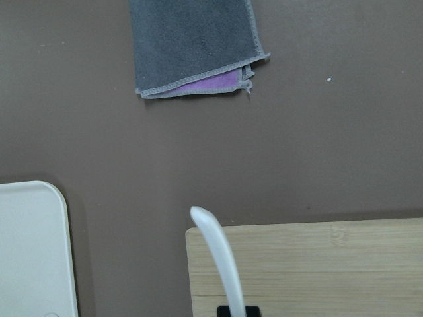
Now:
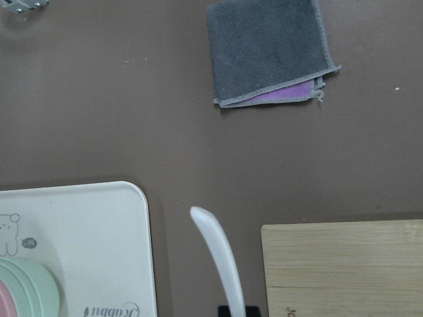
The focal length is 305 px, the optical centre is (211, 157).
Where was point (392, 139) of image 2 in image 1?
[324, 134]
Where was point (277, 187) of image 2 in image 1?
[205, 187]
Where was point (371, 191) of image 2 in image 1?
[301, 191]
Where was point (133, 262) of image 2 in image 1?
[53, 269]
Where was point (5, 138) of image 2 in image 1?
out of view
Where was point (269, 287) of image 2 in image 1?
[194, 296]
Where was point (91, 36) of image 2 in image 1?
[2, 16]
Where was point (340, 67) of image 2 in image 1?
[269, 54]
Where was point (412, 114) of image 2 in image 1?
[344, 107]
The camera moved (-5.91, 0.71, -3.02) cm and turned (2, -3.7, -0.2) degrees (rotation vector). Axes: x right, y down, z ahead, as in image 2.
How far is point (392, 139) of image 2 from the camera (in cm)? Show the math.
Match in image 1: (324, 134)
Lens distortion: small
Corrected for the turn = (324, 134) rotated by (-2, 3.7, 0.2) degrees = (347, 145)
Disparity in x = 347 - 392 = -45 px
Pixels from centre = 347 - 211 = 136 px
Depth = (focal length × move right - pixels from centre × move ahead) / disparity = (305 × (-5.91) - 136 × (-3.02)) / (-45) = (-1802.55 - (-410.72)) / (-45) = -1391.83 / (-45) = 30.9 cm
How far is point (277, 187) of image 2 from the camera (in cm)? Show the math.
Match in image 1: (205, 187)
Lens distortion: small
Corrected for the turn = (205, 187) rotated by (-2, 3.7, 0.2) degrees = (225, 198)
Disparity in x = 225 - 277 = -52 px
Pixels from centre = 225 - 211 = 14 px
Depth = (focal length × move right - pixels from centre × move ahead) / disparity = (305 × (-5.91) - 14 × (-3.02)) / (-52) = (-1802.55 - (-42.28)) / (-52) = -1760.27 / (-52) = 33.9 cm
